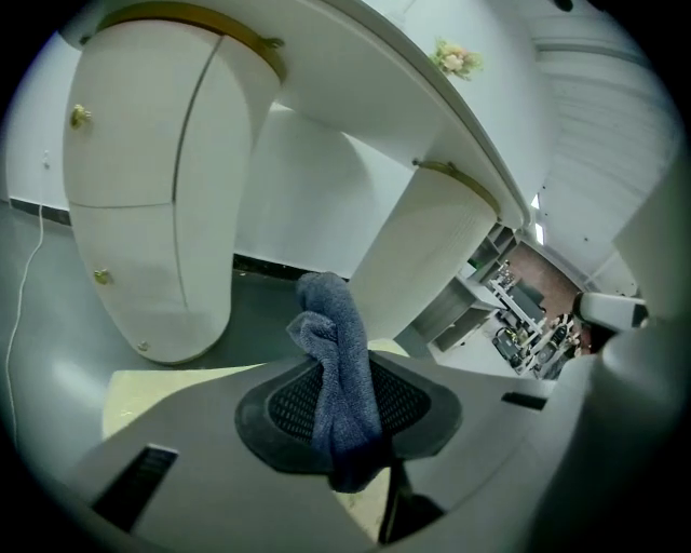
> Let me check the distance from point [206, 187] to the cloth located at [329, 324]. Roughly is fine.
about 28 cm
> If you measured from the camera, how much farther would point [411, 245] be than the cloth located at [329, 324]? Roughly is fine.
about 30 cm
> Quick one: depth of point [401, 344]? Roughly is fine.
about 91 cm
